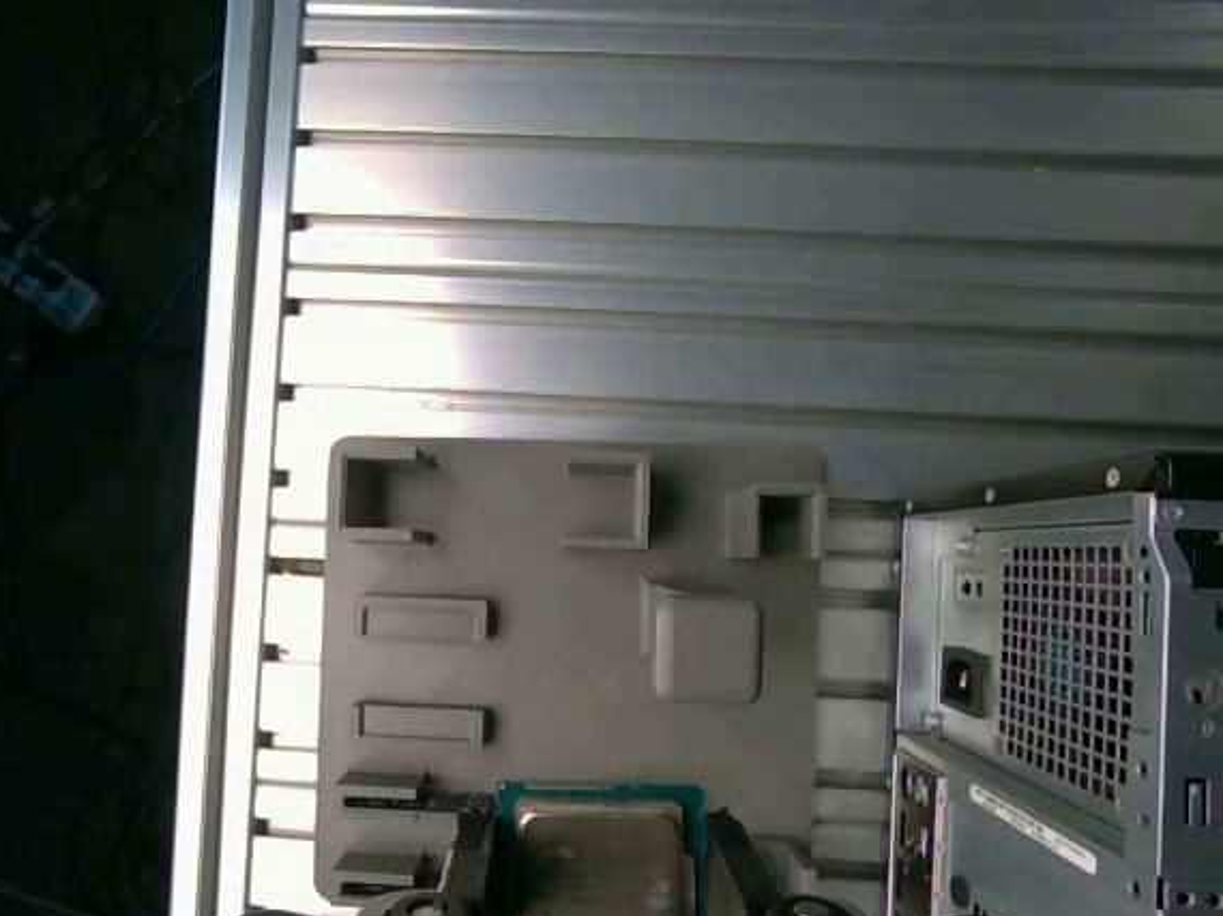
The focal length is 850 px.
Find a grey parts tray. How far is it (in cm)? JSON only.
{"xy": [576, 612], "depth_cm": 37.4}
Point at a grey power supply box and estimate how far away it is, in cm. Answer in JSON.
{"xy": [1058, 756], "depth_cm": 26.4}
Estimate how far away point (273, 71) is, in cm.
39.6
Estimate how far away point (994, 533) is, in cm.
31.4
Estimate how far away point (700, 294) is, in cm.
38.3
